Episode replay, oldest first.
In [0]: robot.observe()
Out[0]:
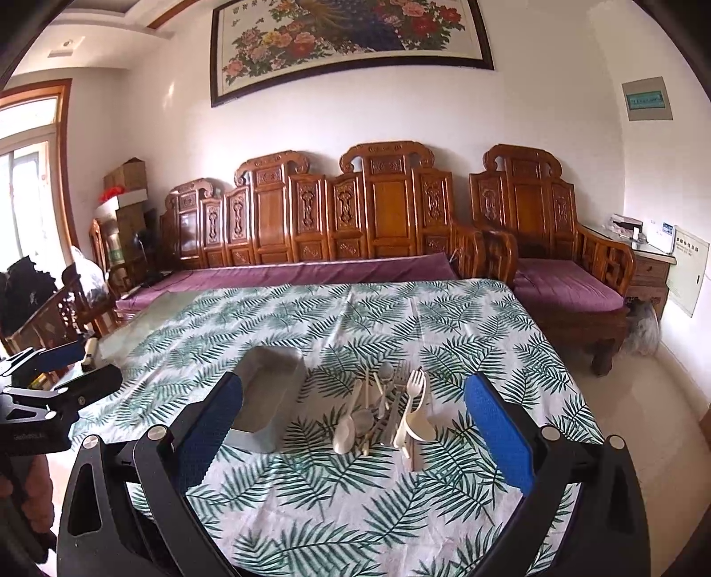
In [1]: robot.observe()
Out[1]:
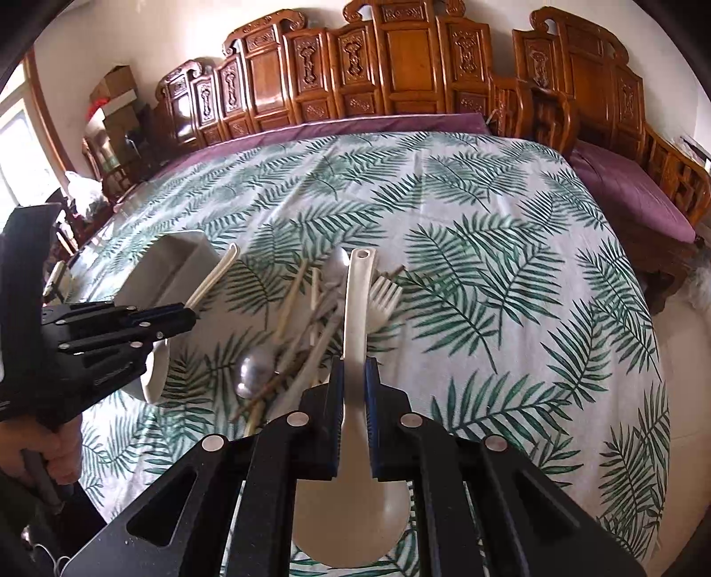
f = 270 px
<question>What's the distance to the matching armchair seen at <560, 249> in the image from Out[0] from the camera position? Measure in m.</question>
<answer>1.24 m</answer>
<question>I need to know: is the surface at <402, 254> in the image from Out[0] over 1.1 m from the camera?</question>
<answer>yes</answer>
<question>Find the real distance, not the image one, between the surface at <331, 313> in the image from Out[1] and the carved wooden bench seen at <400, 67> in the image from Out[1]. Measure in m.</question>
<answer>1.16 m</answer>
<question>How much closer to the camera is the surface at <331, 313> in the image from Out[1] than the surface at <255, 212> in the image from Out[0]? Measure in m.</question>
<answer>1.31 m</answer>
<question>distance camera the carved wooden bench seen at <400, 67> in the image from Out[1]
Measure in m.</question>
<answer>0.82 m</answer>
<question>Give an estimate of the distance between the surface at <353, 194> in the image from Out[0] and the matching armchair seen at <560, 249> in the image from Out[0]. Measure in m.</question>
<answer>1.25 m</answer>
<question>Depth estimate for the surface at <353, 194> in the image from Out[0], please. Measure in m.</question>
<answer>1.44 m</answer>
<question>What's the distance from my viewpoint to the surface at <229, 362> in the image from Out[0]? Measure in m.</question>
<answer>0.56 m</answer>
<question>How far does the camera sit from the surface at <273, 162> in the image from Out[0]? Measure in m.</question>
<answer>1.45 m</answer>
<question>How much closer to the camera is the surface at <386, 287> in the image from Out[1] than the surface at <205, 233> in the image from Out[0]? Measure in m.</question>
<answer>1.43 m</answer>
